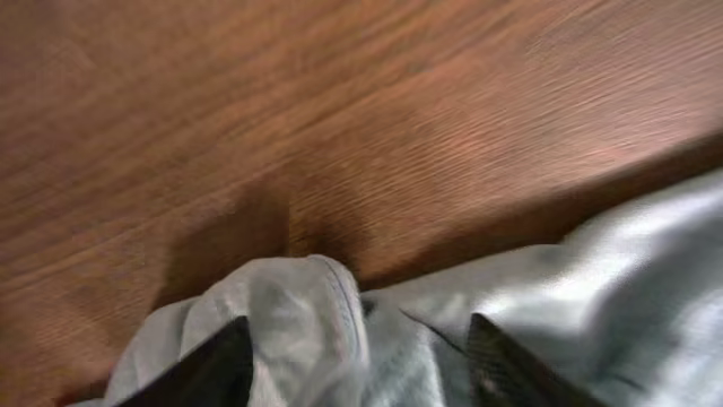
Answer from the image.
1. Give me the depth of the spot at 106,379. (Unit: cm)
15.1
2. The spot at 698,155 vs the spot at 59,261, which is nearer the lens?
spot at 698,155
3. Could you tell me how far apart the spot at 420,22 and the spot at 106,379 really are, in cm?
18.1
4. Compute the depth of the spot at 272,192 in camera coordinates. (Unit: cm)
12.3
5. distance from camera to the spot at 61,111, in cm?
11.9
